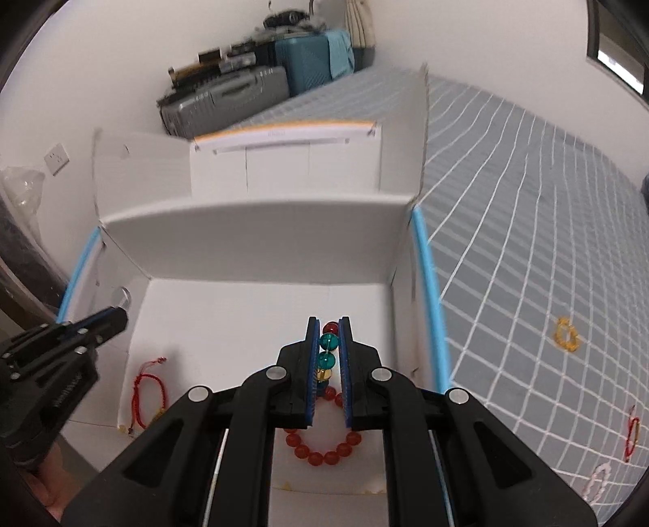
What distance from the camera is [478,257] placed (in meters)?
0.30

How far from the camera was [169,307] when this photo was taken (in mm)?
265

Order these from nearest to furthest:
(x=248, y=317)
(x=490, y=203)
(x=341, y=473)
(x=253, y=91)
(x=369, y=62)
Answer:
(x=341, y=473)
(x=248, y=317)
(x=490, y=203)
(x=253, y=91)
(x=369, y=62)

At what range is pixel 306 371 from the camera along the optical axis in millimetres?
78

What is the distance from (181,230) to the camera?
0.682ft

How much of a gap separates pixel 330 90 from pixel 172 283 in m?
0.83

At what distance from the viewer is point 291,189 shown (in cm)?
39.6

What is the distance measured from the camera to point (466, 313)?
24.7 centimetres

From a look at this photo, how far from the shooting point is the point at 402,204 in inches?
6.93

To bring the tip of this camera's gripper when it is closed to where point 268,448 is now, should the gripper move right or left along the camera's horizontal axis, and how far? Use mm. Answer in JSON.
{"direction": "left", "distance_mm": 17}

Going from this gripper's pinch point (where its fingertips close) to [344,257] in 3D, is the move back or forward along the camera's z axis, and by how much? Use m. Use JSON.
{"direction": "forward", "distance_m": 0.104}

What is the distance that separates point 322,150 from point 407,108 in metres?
0.20

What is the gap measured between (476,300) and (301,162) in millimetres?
327

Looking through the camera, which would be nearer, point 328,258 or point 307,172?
point 328,258

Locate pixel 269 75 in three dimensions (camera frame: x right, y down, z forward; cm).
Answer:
(-21.9, -65.9, 66.9)

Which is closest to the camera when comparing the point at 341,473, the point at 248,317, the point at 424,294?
the point at 424,294

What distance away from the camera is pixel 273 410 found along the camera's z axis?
6.2 cm

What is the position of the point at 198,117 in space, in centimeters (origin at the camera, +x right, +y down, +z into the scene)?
(-40.0, -44.1, 58.1)

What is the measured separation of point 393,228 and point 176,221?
194mm

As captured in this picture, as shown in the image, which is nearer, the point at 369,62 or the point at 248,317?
the point at 248,317

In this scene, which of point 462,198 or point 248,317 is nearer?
point 248,317

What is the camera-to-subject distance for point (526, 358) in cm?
20.3

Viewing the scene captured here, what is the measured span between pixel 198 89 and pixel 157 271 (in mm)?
695

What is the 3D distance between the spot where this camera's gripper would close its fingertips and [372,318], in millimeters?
128

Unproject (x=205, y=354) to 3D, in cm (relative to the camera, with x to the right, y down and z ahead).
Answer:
(-13.6, 9.7, 23.1)

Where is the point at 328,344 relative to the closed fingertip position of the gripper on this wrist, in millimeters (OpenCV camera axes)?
(-3, 3, -12)

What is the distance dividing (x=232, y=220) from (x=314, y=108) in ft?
2.08
